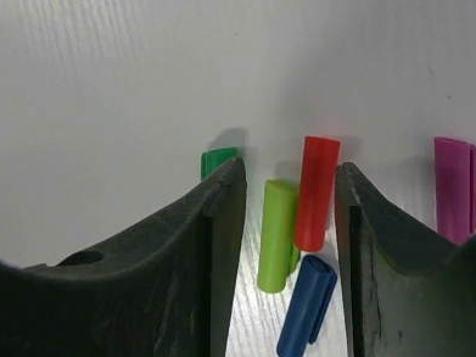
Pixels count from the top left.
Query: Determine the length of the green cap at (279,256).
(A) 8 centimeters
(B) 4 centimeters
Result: B
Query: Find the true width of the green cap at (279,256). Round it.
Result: 1 centimeter.
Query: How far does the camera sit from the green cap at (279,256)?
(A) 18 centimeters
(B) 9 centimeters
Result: A
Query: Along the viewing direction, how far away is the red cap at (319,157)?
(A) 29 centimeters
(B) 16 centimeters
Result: B
